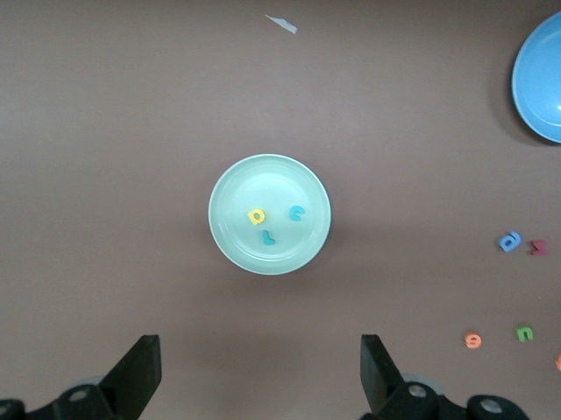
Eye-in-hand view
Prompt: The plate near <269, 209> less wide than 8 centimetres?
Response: No.

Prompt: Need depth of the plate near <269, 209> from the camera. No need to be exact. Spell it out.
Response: Fifty-seven centimetres.

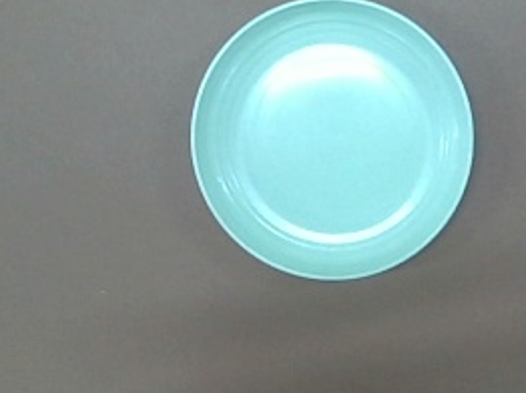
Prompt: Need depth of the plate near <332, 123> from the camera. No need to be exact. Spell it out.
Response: Fifty-six centimetres.

